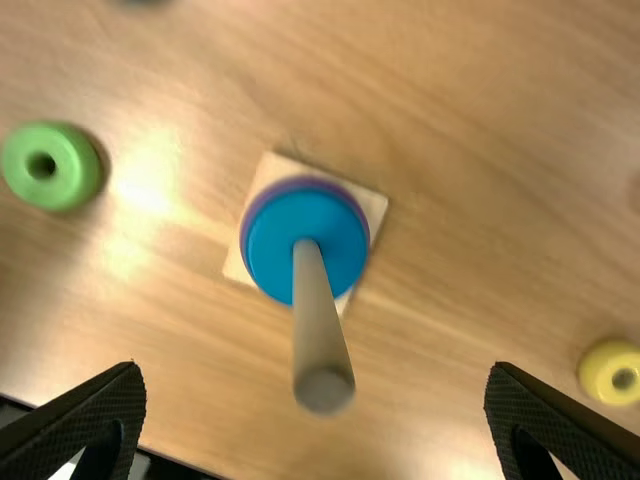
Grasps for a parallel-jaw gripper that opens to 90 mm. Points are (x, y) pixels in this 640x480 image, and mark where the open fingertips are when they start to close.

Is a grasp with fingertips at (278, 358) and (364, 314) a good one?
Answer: Yes

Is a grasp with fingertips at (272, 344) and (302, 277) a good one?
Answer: No

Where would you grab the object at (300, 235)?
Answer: [[254, 341], [380, 322]]

